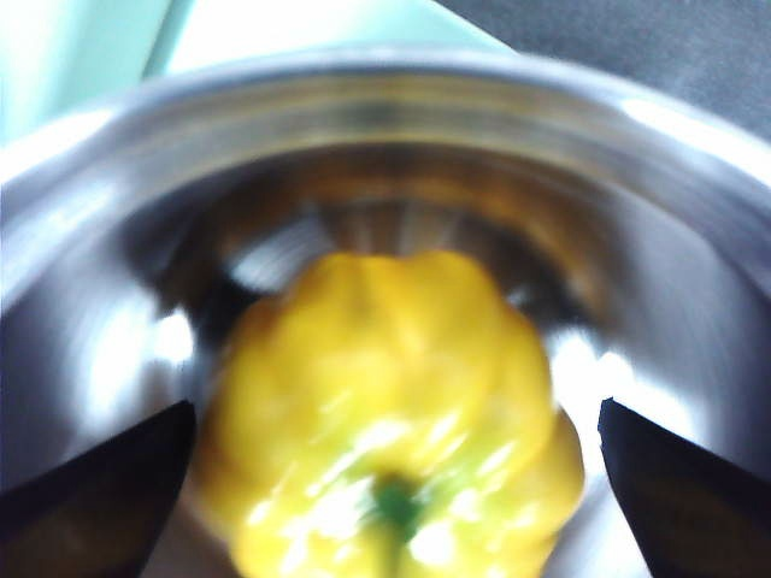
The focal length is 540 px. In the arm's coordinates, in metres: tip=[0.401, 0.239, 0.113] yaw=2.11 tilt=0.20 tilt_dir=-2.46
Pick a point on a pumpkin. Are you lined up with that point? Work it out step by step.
Pumpkin: pixel (392, 452)
Where the gripper would land: (399, 417)
Gap right in the image: about -0.001 m
Gap up in the image: about 0.006 m (measured parallel to the ground, though from here the point appears below the landing spot)
Image right, in the arm's axes = (cos(yaw), sin(yaw)) = (cos(2.11), sin(2.11)) = (-0.513, 0.858)
Image up, in the arm's axes = (-sin(yaw), cos(yaw)) = (-0.858, -0.513)
Move = gap right * image right + gap up * image up = -0.001 * (-0.513, 0.858) + 0.006 * (-0.858, -0.513) = (-0.005, -0.004) m
New position = tip + move = (0.401, 0.239) + (-0.005, -0.004) = (0.396, 0.235) m
Length of the move = sqrt((-0.005)^2 + (-0.004)^2) = 0.006 m
Lined up (within 0.02 m)? 0.006 < 0.02, so yes
